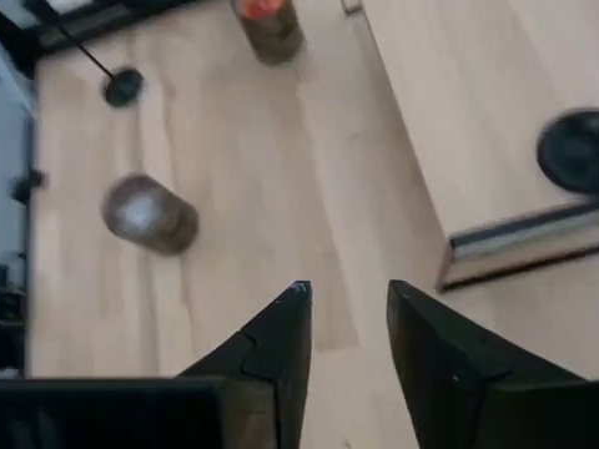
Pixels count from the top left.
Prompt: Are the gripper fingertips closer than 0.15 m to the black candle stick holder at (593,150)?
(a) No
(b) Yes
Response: (a) No

